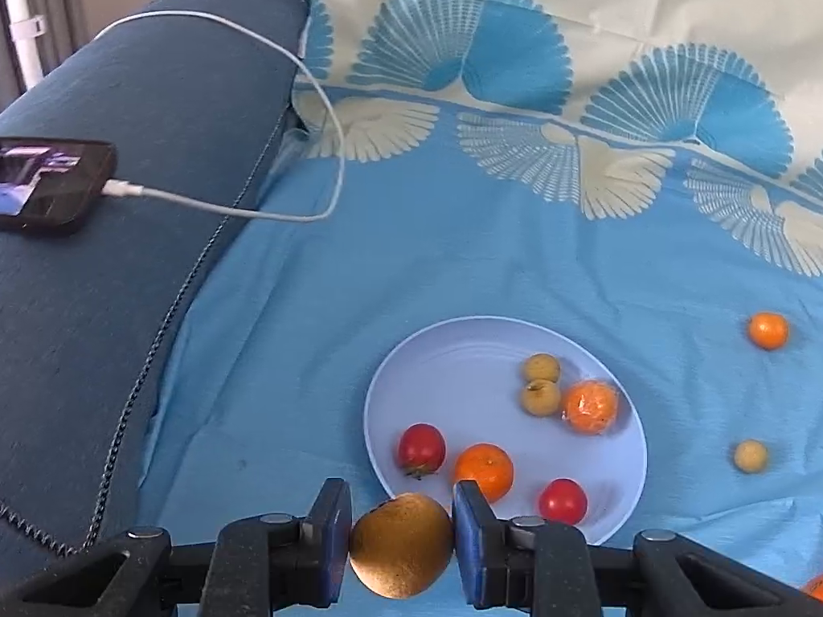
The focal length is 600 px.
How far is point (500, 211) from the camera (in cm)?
55.1
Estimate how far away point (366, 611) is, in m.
0.313
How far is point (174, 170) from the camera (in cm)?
37.0
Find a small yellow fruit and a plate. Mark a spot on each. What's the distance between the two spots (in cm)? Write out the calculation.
Small yellow fruit: pixel (751, 455), depth: about 39.2 cm
Plate: pixel (422, 359), depth: about 42.1 cm
Difference in the image plane: about 26.0 cm
Depth difference = 42.1 - 39.2 = 2.9 cm
Straight-line distance = sqrt(difference in the image plane^2 + depth difference^2) = sqrt(26.0^2 + 2.9^2) = 26.2 cm
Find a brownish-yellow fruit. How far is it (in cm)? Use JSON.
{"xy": [402, 544], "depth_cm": 13.1}
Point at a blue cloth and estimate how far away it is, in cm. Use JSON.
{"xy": [663, 311], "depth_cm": 50.0}
